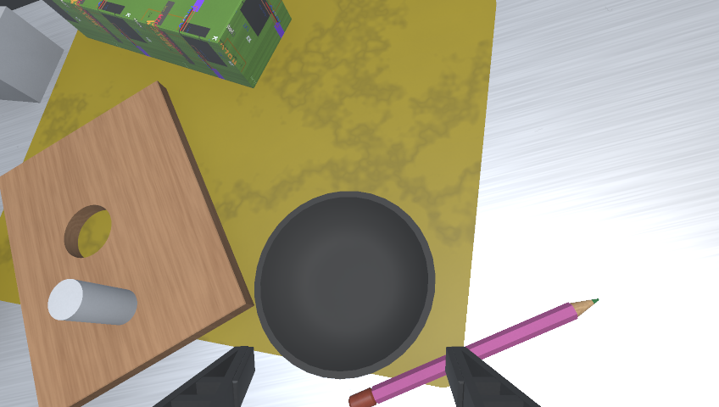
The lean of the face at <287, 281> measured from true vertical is 45°.
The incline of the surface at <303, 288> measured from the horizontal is 17°.
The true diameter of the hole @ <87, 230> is 1.2 in.
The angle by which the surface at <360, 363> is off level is 62°.
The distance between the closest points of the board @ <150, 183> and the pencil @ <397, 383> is 2.6 in.
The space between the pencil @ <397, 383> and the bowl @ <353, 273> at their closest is 0.5 in.
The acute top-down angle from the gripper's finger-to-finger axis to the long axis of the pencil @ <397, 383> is 22°.
